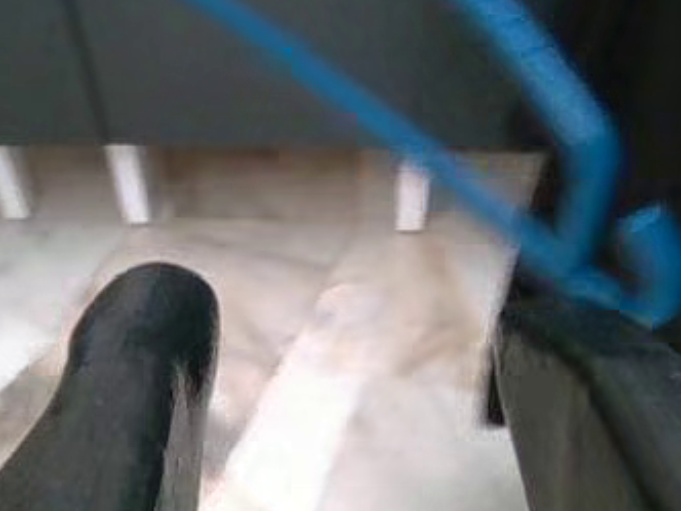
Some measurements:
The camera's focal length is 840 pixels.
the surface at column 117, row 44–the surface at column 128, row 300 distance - 87.0 centimetres
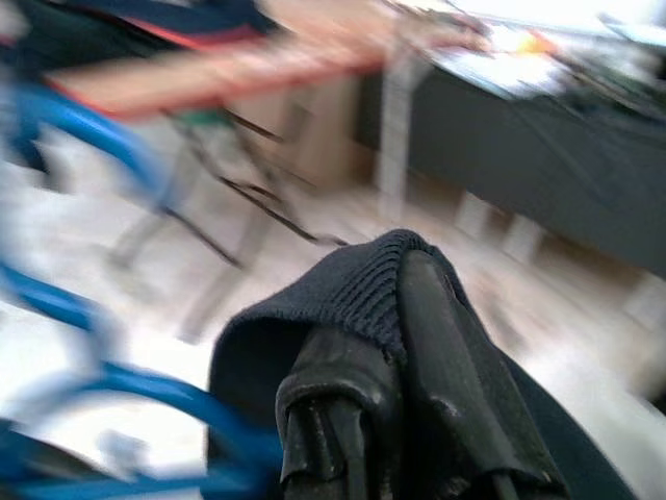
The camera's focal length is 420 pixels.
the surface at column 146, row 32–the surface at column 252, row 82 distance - 19.3 centimetres
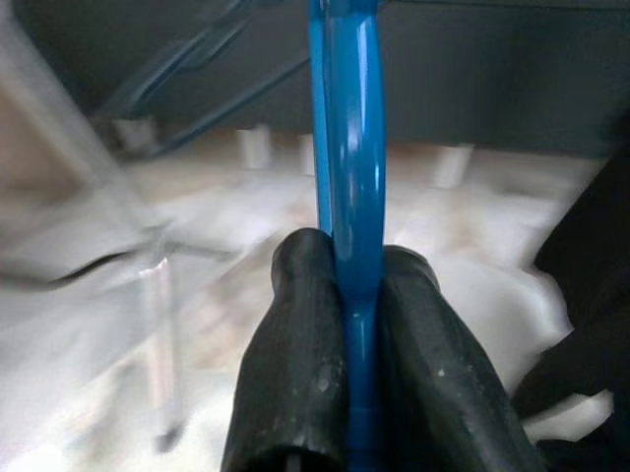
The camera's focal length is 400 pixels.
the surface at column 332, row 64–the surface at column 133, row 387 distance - 84.9 centimetres
